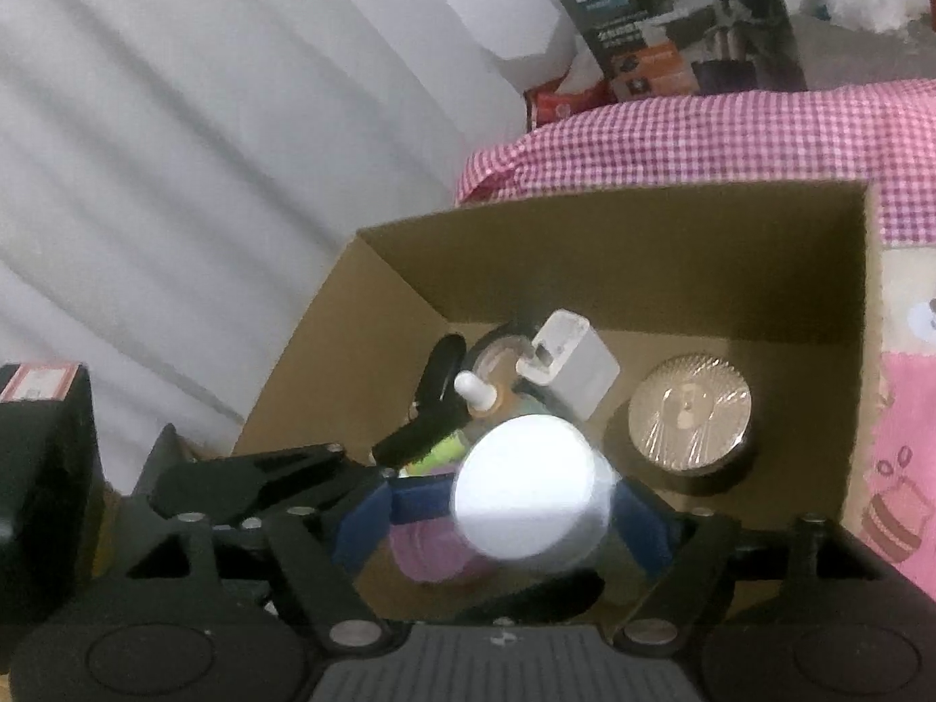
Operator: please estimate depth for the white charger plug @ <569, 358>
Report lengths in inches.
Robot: Roughly 10.3 inches
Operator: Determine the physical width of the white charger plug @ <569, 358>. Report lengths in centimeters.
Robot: Roughly 5.4 centimeters
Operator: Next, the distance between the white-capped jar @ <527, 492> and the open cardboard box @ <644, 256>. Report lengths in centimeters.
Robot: Roughly 14.7 centimeters
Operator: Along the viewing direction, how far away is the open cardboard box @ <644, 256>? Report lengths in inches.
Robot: Roughly 9.4 inches
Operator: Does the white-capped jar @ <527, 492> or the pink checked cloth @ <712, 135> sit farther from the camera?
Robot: The pink checked cloth
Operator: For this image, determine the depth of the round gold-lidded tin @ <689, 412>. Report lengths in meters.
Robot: Roughly 0.214 meters
